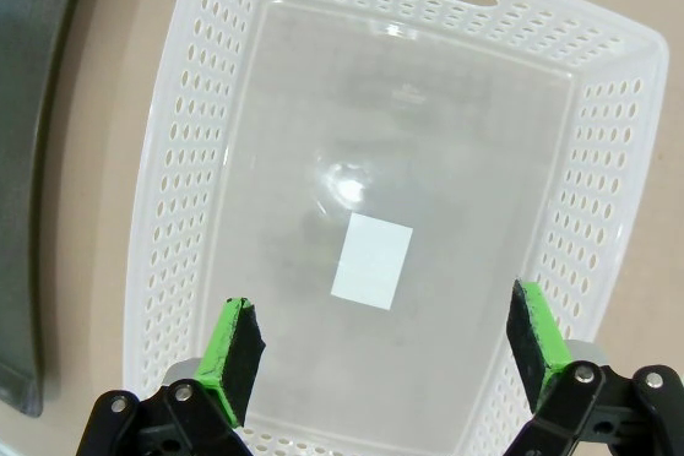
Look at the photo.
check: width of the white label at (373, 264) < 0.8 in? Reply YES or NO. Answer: NO
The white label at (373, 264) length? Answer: 2.0 in
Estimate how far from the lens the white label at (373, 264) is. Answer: 10.0 in
